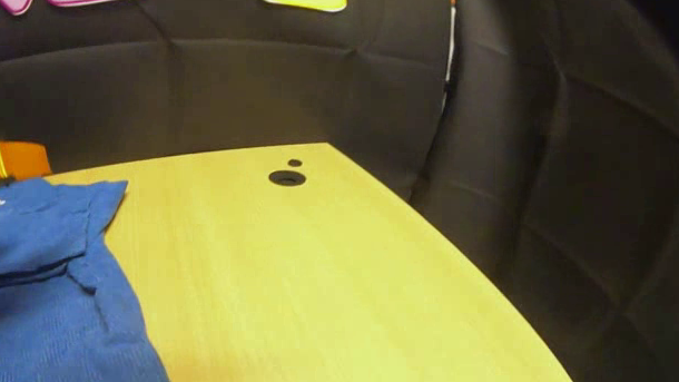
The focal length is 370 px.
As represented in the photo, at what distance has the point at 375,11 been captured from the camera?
621 millimetres

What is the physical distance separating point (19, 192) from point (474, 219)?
92.2cm

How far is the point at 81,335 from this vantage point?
19.0cm

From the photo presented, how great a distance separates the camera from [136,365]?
173 millimetres

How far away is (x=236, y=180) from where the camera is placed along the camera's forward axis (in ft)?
1.671

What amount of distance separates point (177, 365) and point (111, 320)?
0.062 metres

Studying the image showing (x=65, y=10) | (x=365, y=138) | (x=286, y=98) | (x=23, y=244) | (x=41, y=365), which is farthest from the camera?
(x=365, y=138)

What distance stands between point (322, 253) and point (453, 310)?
0.151 metres

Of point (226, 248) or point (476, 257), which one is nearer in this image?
point (226, 248)

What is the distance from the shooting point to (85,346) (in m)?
0.178

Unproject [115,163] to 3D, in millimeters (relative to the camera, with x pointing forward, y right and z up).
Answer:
(523, -373, 69)

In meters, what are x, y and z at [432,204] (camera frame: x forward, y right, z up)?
(0.897, 0.241, -0.028)

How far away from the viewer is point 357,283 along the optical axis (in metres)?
0.330

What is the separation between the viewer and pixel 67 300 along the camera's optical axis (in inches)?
8.77

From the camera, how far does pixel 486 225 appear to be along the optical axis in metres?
0.810

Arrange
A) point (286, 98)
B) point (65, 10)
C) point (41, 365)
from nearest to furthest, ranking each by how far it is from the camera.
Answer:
point (41, 365) < point (65, 10) < point (286, 98)

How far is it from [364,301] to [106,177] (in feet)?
1.448

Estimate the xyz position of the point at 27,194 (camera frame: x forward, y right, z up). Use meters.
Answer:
(0.372, -0.440, 0.018)

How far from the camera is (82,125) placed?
1.496ft

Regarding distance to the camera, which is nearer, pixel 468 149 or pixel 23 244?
pixel 23 244

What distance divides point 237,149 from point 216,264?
358 millimetres

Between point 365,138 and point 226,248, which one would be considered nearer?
point 226,248

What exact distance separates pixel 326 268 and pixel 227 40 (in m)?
0.423
